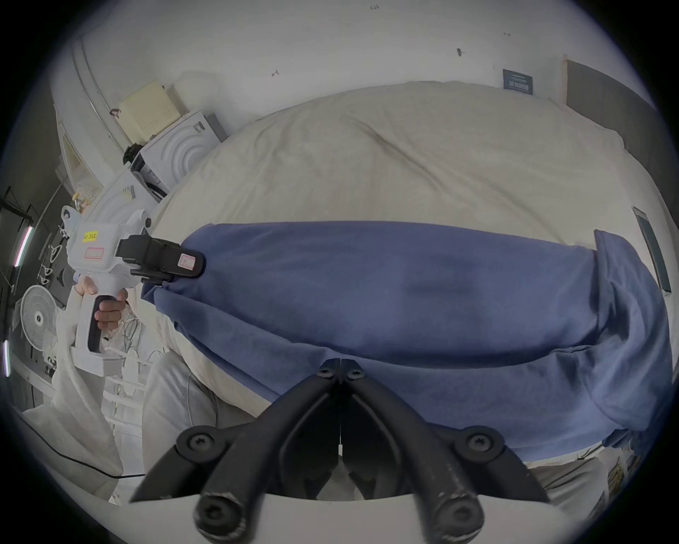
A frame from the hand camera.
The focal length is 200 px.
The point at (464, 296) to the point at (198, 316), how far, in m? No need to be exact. 0.23
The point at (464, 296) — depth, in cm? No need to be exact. 12
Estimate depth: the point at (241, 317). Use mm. 164
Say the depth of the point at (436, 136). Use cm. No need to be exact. 24
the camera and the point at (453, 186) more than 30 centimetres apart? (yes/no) no
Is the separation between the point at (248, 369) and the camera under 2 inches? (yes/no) no
